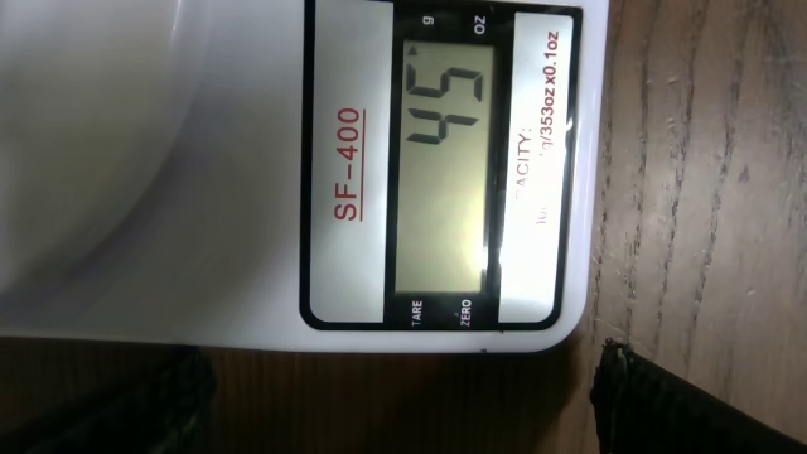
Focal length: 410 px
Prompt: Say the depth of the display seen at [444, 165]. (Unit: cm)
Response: It's about 8.7 cm away.

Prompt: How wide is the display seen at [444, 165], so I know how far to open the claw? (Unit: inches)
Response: About 0.7 in, judging by the image.

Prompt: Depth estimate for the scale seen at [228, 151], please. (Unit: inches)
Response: I'd estimate 3.4 in.

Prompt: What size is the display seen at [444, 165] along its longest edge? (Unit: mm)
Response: 53 mm or so.

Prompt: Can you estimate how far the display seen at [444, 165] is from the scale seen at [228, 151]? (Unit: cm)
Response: Straight line: 4.5 cm.

